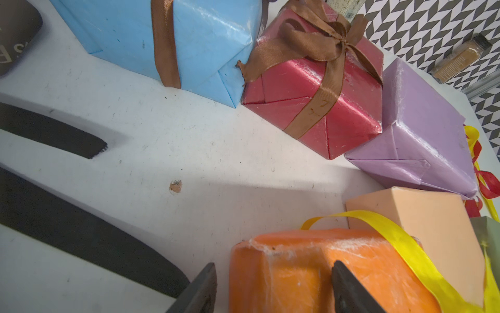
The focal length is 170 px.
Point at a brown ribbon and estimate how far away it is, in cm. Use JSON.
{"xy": [160, 18], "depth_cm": 12.5}
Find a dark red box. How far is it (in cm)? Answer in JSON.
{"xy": [276, 96], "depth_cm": 17.5}
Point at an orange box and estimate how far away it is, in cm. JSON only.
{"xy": [429, 214], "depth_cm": 17.7}
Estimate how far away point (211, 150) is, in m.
0.176
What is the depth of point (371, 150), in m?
0.216
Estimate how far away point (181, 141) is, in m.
0.167
